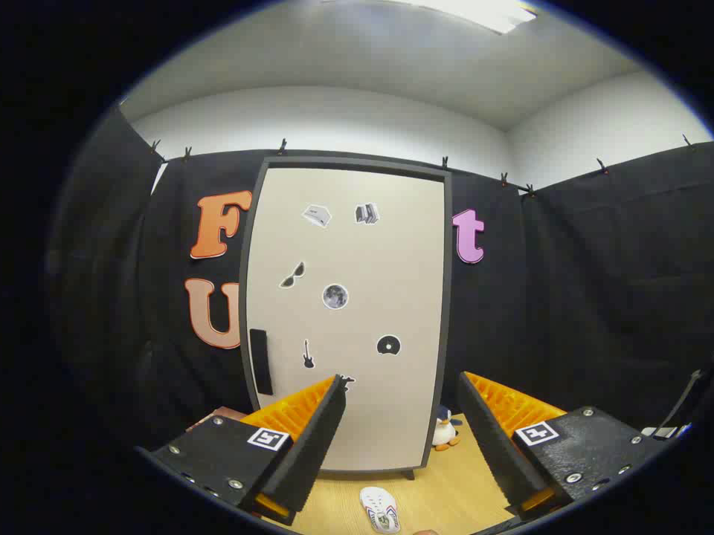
The camera is separated from the small penguin toy seen at (445, 432) by 53 cm.
Between the shoe cabinet seen at (346, 311) and point (537, 174), the object deeper in the scene is point (537, 174).
Of point (195, 238) and the dark vertical handle seen at (259, 362), the lower depth value goes to the dark vertical handle seen at (259, 362).
Looking through the camera, point (381, 339) is about 40 cm away.
Looking through the camera, point (311, 319) is about 40 cm away.
From where the picture was taken, point (558, 283) is about 84 cm away.
